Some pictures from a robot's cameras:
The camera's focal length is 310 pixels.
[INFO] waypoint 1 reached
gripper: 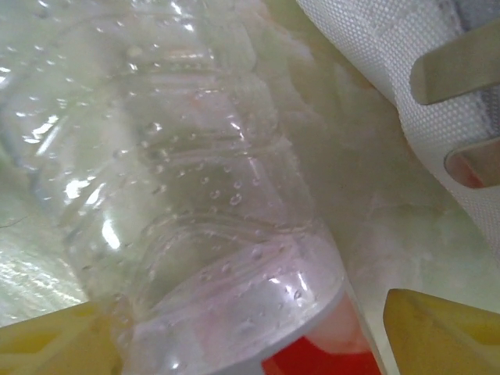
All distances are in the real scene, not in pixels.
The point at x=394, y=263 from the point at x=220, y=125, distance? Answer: Roughly 9.0 cm
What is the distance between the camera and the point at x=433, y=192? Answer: Roughly 12.2 cm
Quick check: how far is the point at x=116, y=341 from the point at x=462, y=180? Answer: Roughly 9.8 cm
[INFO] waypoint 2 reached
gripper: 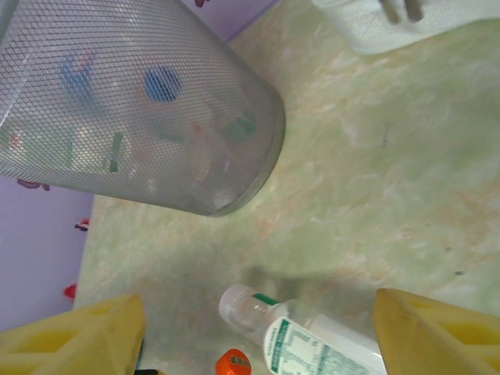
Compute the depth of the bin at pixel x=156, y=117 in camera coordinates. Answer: Roughly 27.0 cm
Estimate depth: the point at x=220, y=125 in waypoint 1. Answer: Roughly 10.9 cm
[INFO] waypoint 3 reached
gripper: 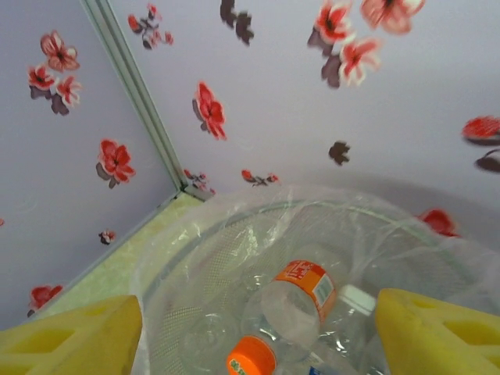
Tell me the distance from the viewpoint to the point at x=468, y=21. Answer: Roughly 25.9 cm
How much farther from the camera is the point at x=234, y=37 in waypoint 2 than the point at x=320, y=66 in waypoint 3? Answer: 16.5 cm
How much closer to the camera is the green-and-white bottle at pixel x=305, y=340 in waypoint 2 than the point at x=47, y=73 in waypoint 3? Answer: 32.8 cm
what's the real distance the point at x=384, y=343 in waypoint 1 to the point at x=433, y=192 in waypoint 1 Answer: Roughly 6.8 cm
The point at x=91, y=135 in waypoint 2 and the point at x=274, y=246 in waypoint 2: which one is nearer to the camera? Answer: The point at x=91, y=135 in waypoint 2
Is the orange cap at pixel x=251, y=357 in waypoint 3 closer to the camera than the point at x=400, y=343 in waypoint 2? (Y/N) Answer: N
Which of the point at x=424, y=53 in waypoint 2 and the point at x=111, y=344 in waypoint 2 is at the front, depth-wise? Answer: The point at x=111, y=344 in waypoint 2
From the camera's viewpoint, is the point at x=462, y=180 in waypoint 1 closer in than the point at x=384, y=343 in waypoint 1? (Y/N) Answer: Y
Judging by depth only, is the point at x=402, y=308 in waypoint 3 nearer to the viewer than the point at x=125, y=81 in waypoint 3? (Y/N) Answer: Y
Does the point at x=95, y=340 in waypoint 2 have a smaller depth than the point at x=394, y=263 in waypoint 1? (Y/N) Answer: Y
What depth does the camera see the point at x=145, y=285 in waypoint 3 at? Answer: Roughly 23.3 cm
